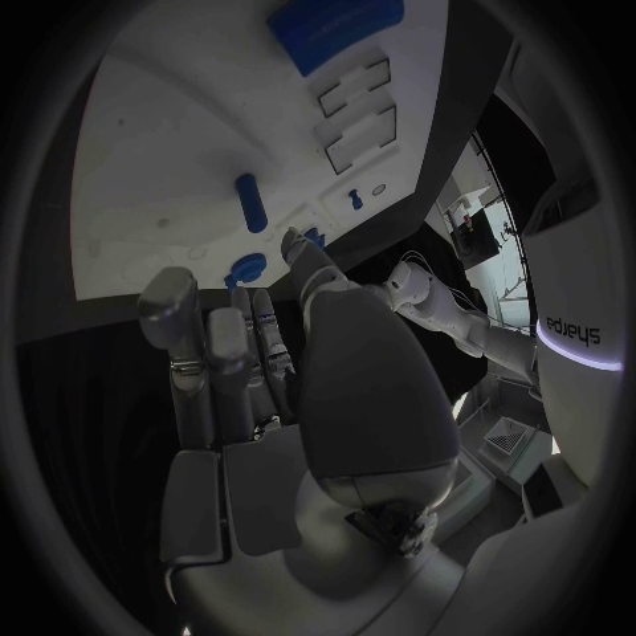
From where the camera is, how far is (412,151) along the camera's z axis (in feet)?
0.567

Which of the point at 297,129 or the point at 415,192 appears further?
the point at 415,192

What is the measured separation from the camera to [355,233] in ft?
1.259

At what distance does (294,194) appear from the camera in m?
0.180

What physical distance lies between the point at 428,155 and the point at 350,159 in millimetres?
163

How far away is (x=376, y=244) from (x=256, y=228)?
0.515m

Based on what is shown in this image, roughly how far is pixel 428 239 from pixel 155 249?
168.9 centimetres

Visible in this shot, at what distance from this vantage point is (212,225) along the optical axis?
0.149 m

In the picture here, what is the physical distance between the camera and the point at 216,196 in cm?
12.1

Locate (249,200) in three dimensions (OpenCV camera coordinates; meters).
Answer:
(-0.047, -0.069, 0.117)

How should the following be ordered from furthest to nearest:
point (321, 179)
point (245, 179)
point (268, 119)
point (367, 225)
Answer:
point (367, 225) > point (321, 179) > point (245, 179) > point (268, 119)

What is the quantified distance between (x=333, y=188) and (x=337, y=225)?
4.05 inches

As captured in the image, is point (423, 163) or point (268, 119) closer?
point (268, 119)

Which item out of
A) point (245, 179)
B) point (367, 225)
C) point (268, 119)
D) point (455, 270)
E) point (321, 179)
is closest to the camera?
point (268, 119)

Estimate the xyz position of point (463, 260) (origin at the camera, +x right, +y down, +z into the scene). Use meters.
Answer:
(1.523, -0.464, 1.401)

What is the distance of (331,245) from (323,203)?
0.171m

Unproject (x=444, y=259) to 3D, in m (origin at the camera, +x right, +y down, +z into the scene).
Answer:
(1.136, -0.404, 1.269)

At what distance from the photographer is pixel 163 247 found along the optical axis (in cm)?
13.4

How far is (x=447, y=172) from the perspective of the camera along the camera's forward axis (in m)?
0.259

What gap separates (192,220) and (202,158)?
0.055 m

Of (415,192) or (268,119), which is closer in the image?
(268,119)

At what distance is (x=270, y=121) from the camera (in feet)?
0.308

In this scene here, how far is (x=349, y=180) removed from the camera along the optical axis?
0.190 metres
